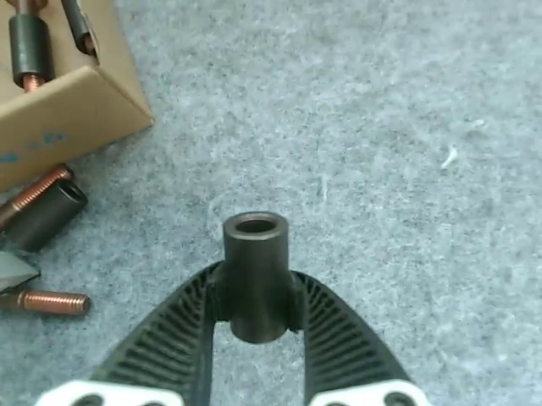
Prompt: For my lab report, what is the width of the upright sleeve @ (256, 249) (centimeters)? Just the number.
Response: 2

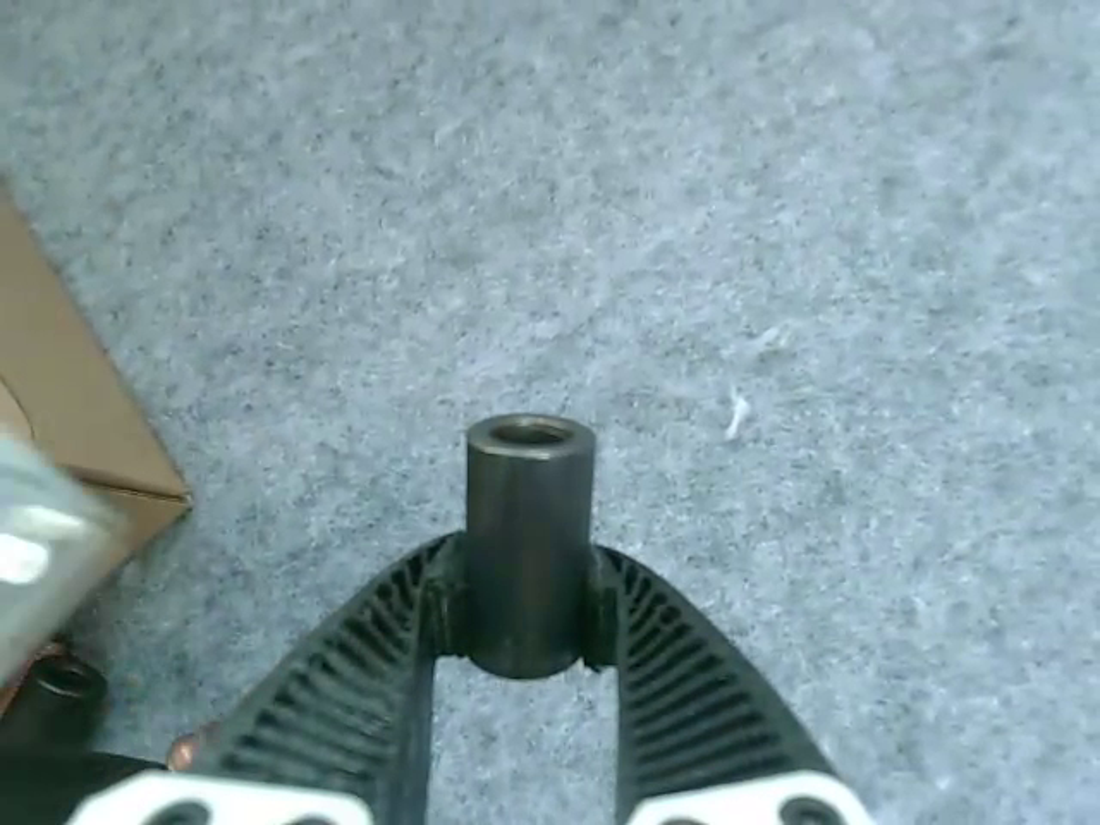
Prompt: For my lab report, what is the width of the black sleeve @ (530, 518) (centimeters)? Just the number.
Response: 2

